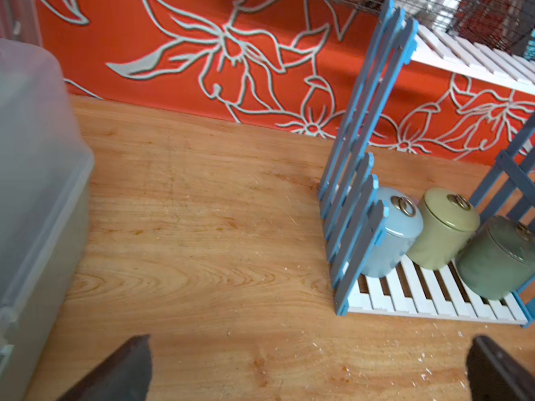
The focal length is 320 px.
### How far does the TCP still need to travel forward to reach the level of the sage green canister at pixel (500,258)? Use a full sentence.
The forward distance from the fingertips along the approach axis to the sage green canister at pixel (500,258) is 0.260 metres.

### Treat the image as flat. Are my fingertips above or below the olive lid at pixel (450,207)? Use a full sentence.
The fingertips appear below the olive lid at pixel (450,207) in the image.

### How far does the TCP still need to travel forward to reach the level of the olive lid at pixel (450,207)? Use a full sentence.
The forward distance from the fingertips along the approach axis to the olive lid at pixel (450,207) is 0.293 metres.

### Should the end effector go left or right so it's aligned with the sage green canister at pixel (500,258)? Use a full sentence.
In this image, the sage green canister at pixel (500,258) sits on the gripper's right.

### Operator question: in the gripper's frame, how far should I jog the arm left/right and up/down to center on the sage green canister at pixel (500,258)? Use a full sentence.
The in-plane displacement from the gripper axis to the sage green canister at pixel (500,258) amounts to 0.255 metres right and 0.197 metres down.

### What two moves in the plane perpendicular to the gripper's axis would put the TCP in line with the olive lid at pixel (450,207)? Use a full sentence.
To line the gripper up with the olive lid at pixel (450,207) in its own frame, it should move 0.191 metres right and 0.144 metres down.

